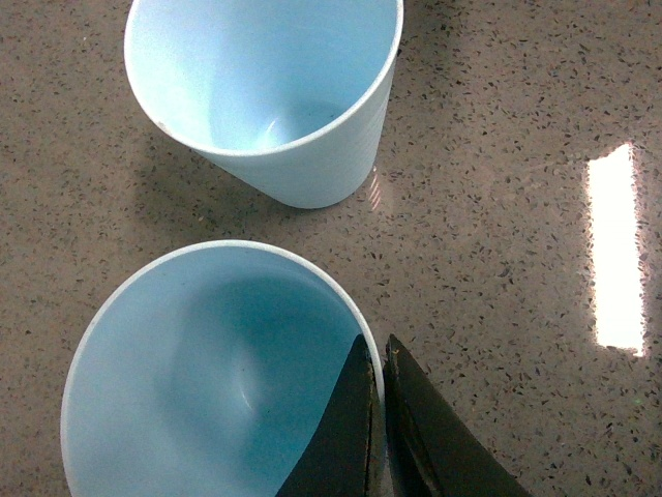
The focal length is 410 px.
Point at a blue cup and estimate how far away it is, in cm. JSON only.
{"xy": [208, 364], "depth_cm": 14.6}
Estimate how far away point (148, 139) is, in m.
0.205
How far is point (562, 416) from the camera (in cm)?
15.7
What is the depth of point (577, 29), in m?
0.185
